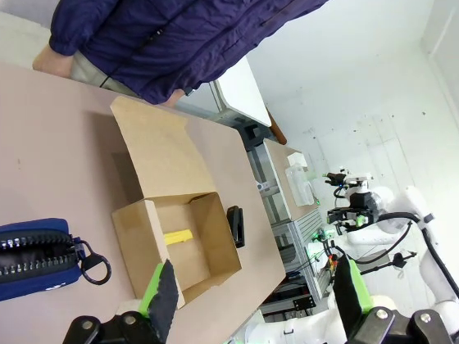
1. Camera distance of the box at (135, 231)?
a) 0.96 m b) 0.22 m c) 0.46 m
c
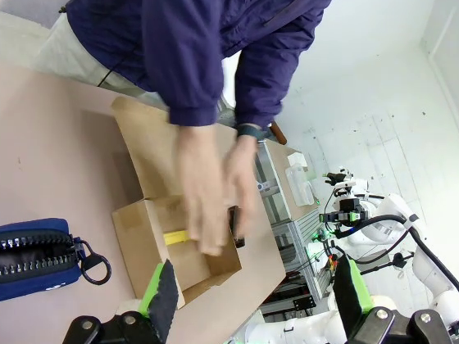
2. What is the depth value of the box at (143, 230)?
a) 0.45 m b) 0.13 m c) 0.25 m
a
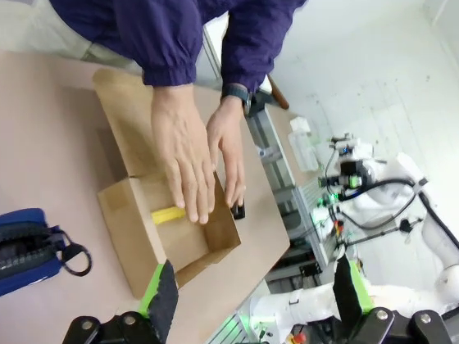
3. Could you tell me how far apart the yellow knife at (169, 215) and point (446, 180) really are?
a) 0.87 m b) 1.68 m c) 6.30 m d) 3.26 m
d
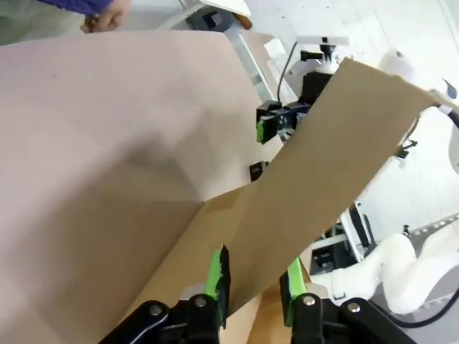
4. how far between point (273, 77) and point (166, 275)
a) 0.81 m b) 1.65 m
b
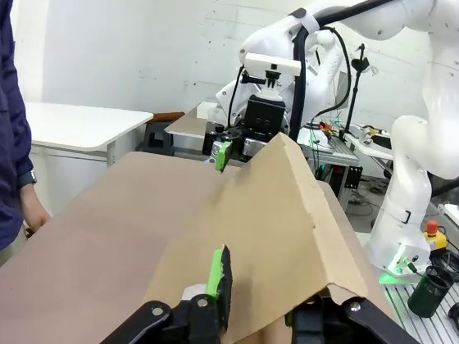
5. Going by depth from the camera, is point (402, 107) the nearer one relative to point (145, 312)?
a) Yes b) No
b
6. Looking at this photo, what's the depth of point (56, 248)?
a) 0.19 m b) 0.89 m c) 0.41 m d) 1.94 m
c
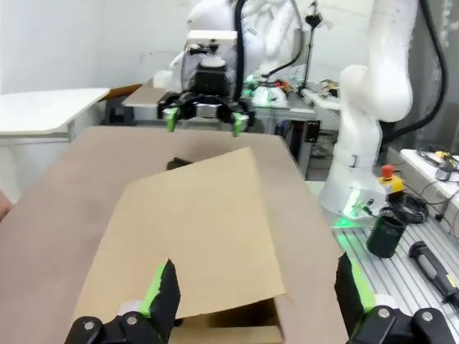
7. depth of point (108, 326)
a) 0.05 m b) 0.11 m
b
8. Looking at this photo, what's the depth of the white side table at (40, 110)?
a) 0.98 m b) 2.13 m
a
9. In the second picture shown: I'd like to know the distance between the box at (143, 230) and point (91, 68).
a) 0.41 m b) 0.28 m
a
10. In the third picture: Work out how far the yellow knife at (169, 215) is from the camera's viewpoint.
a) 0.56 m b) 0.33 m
a
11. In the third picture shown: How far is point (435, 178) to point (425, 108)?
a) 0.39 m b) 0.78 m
b
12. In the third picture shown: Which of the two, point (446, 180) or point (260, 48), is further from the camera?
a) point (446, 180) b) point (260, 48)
a
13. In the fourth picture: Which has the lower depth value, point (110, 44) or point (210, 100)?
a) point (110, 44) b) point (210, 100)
a
